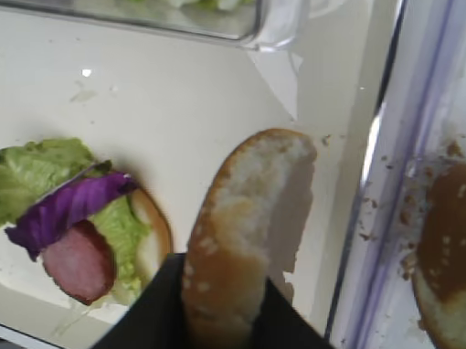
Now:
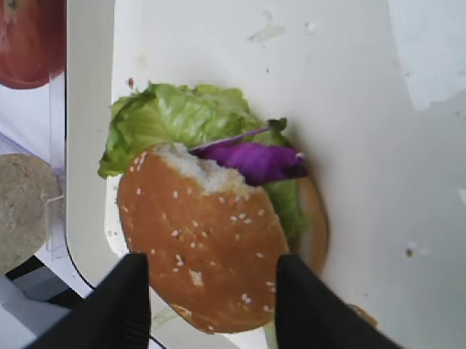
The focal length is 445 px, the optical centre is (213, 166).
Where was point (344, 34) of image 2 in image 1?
[138, 93]
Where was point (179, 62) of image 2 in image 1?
[18, 122]
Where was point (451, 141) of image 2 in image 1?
[221, 155]
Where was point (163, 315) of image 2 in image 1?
[63, 325]
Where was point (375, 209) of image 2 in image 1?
[191, 206]
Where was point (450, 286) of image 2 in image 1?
hidden
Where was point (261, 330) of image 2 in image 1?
hidden
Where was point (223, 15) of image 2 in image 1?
[45, 84]
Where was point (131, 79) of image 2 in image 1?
out of view
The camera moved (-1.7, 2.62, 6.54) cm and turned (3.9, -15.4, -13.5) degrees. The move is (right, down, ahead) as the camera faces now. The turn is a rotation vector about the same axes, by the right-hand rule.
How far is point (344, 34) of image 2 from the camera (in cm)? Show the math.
In image 1: (138, 93)
Lens distortion: small
With the camera's turn undone = (138, 93) rotated by (-3.9, 15.4, 13.5) degrees = (273, 123)
Parallax in y = 123 - 34 = 89 px
Pixels from centre = 123 - 166 = -43 px
Depth = (focal length × move down - pixels from centre × move ahead) / parallax = (445 × 2.62 - (-43) × 6.54) / 89 = (1165.9 - (-281.22)) / 89 = 1447.12 / 89 = 16.3 cm
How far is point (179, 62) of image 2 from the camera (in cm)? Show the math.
In image 1: (18, 122)
Lens distortion: small
With the camera's turn undone = (18, 122) rotated by (-3.9, 15.4, 13.5) degrees = (159, 127)
Parallax in y = 127 - 62 = 65 px
Pixels from centre = 127 - 166 = -39 px
Depth = (focal length × move down - pixels from centre × move ahead) / parallax = (445 × 2.62 - (-39) × 6.54) / 65 = (1165.9 - (-255.06)) / 65 = 1420.96 / 65 = 21.9 cm
